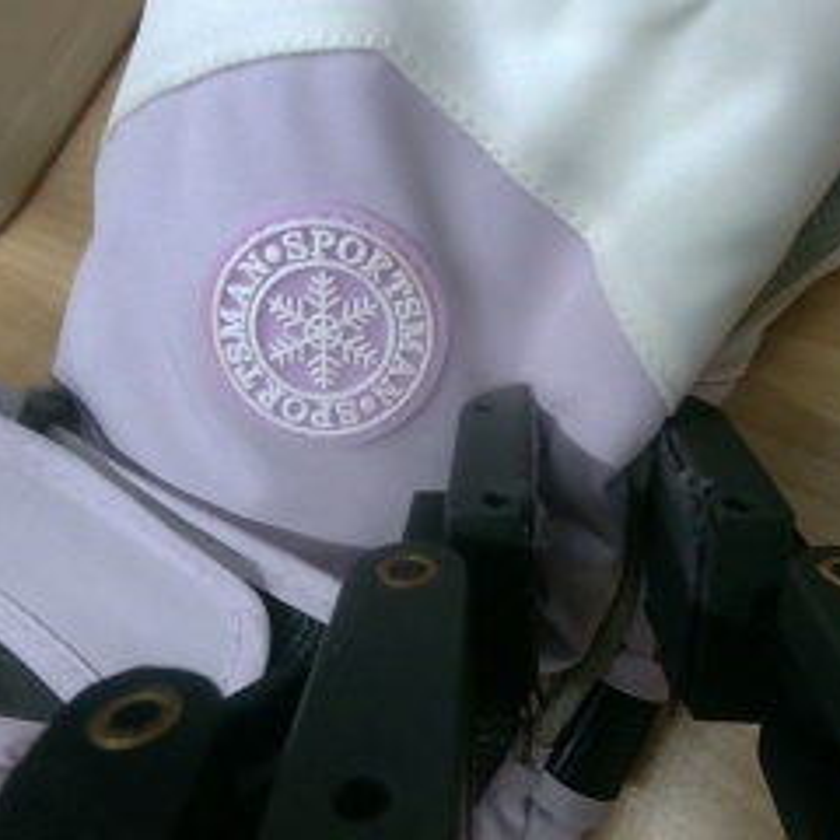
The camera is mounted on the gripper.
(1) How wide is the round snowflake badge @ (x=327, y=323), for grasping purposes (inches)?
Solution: approx. 1.1 in
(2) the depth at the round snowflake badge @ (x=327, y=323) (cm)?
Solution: approx. 9.3 cm
